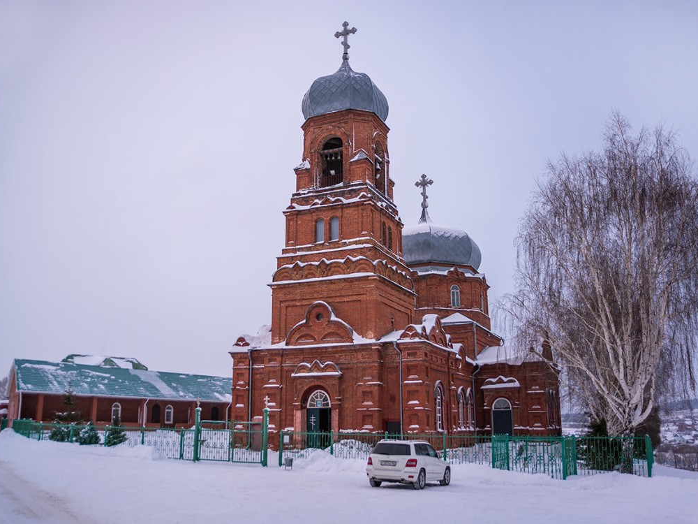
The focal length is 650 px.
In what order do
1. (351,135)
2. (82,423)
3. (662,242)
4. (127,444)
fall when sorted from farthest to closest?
(82,423) > (351,135) > (127,444) > (662,242)

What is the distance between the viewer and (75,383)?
44.8 meters

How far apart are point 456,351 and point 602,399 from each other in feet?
35.8

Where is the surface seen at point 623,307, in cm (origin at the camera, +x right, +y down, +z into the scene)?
(830, 136, 1975)

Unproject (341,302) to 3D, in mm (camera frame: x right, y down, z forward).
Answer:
(-335, 1877, 30111)

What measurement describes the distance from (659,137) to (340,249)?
1500 cm

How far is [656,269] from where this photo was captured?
19.3 m

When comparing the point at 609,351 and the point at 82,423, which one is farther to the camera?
the point at 82,423

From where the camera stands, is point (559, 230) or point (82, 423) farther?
point (82, 423)

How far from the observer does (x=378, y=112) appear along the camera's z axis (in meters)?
33.5

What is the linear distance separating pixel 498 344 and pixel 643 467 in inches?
980

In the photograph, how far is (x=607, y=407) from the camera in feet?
73.7

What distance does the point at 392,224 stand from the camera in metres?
33.9

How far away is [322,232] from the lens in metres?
31.8

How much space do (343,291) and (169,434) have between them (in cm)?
982

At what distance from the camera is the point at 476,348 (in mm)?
39440

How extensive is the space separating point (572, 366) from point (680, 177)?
267 inches

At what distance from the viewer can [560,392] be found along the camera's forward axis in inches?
1306

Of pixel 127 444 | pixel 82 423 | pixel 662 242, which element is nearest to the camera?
pixel 662 242

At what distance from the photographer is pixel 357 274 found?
1164 inches

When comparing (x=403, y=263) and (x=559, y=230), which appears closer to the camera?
(x=559, y=230)

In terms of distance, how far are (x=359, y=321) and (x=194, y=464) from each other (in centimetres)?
1044

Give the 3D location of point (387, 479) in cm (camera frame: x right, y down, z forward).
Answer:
(94, 529, 1591)
